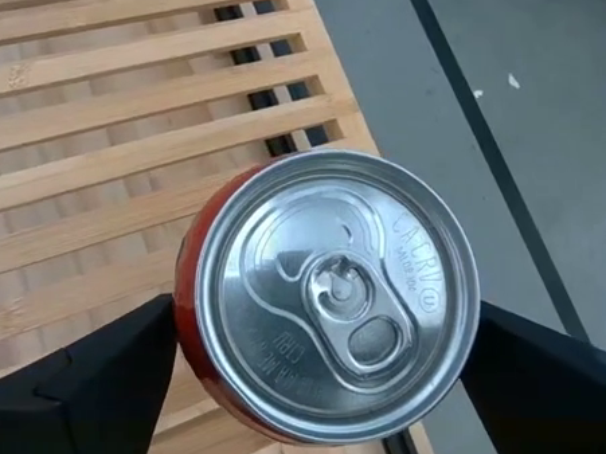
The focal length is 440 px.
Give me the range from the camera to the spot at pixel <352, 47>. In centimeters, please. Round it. 151 cm
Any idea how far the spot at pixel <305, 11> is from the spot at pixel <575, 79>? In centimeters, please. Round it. 194 cm
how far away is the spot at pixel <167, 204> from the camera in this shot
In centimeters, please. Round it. 20 cm
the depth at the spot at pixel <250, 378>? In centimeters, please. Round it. 9 cm
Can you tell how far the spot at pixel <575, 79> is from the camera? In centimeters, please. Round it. 180 cm
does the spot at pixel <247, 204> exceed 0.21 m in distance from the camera no
